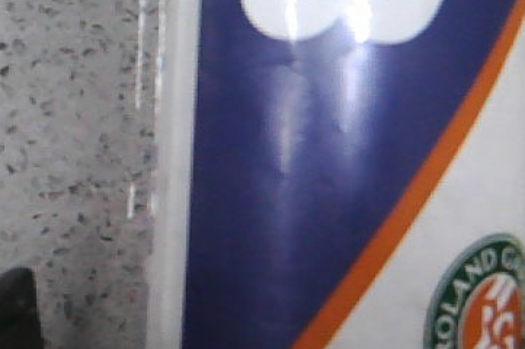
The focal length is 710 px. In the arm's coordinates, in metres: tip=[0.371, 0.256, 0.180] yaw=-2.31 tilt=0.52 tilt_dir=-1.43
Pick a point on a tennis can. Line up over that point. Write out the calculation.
Tennis can: pixel (338, 266)
Spot straight below the gripper: (298, 312)
Gap right in the image ≈ -0.002 m
Gap up in the image ≈ 0.011 m
Image right, in the arm's axes = (cos(yaw), sin(yaw)) = (cos(-2.31), sin(-2.31)) = (-0.674, -0.739)
Image up, in the arm's axes = (-sin(yaw), cos(yaw)) = (0.739, -0.674)
Move = gap right * image right + gap up * image up = -0.002 * (-0.674, -0.739) + 0.011 * (0.739, -0.674) = (0.009, -0.006) m
Goal = tip + move = (0.371, 0.256) + (0.009, -0.006) = (0.380, 0.250) m
Length of the move = sqrt(0.009^2 + (-0.006)^2) = 0.011 m
Already lined up (within 0.02 m)? 0.011 < 0.02, so yes
